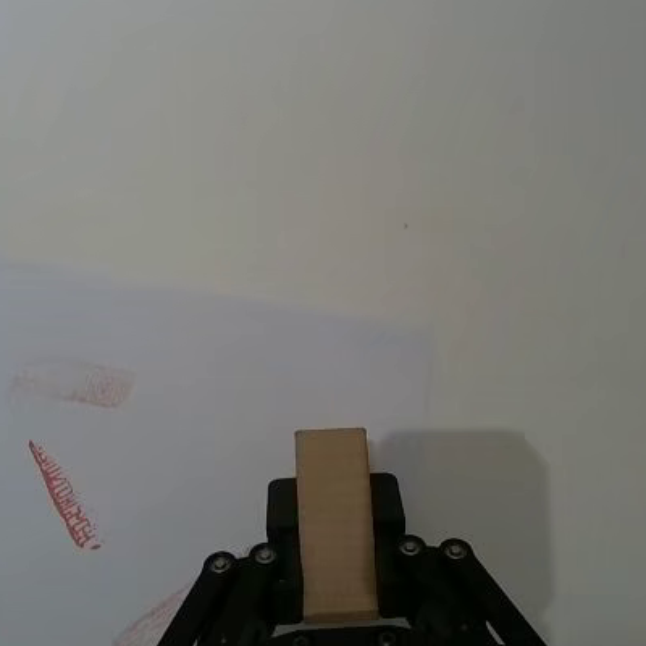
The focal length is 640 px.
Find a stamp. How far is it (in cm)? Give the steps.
Position in the image: (83, 533)
Endpoints: (38, 444), (90, 548)
Size in pixels = sqrt((90 - 38)^2 + (548 - 444)^2) = 116 px
True size: about 3.4 cm
Depth = focal length * true size / size in pixels = 640 * 3.4 / 116 = 18.8 cm
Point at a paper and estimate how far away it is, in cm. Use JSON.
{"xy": [36, 444], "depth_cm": 18.5}
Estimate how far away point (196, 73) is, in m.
0.219
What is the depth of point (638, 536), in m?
0.177
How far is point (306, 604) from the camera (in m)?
0.141
